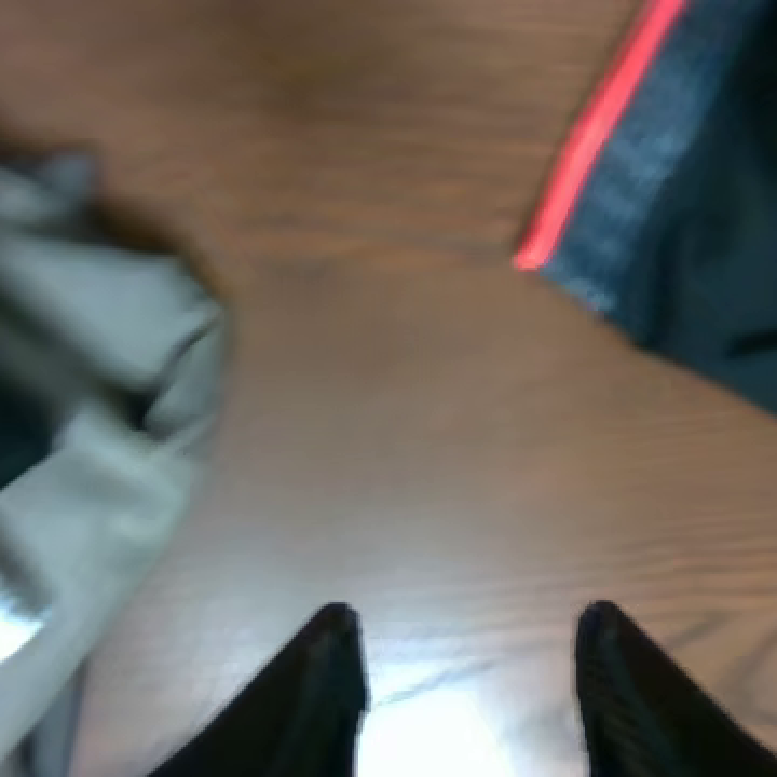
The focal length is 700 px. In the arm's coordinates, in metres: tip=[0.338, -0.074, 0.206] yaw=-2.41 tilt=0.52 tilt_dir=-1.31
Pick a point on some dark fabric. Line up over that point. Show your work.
Dark fabric: at (760, 244)
Where the gripper would land: (343, 465)
Offset right in the picture: about 0.201 m
Offset up in the picture: about 0.107 m
Picture right, in the arm's axes = (cos(yaw), sin(yaw)) = (cos(-2.41), sin(-2.41)) = (-0.744, -0.668)
Picture up, in the arm's axes = (-sin(yaw), cos(yaw)) = (0.668, -0.744)
Move = offset right * picture right + offset up * picture up = 0.201 * (-0.744, -0.668) + 0.107 * (0.668, -0.744) = (-0.078, -0.214) m
Target = tip + move = (0.338, -0.074) + (-0.078, -0.214) = (0.260, -0.288) m
Distance to move = sqrt((-0.078)^2 + (-0.214)^2) = 0.228 m
Lined up to begin with (within 0.02 m)? 0.228 >= 0.02, so no
